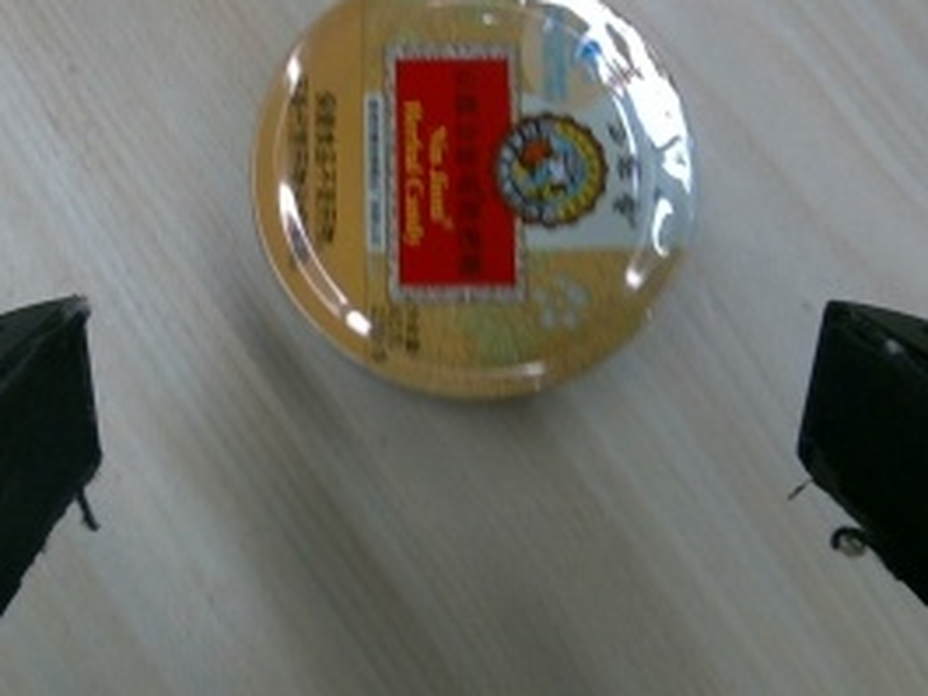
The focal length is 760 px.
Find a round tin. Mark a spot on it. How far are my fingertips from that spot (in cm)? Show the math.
Where the fingertips would meet: pixel (440, 323), depth ≈ 11.2 cm
Round tin: pixel (478, 162), depth ≈ 11.6 cm
Ahead = object depth − fingertip depth = 11.6 − 11.2 = 0.4 cm
Right of the fingertips ≈ 0.6 cm
Down from the fingertips ≈ -2.4 cm
Total distance = √(ahead² + right² + down²) = √(0.4² + 0.6² + (-2.4)²) = 2.5 cm
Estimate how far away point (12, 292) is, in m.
0.138
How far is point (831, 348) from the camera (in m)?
0.086
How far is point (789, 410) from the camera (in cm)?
13.8
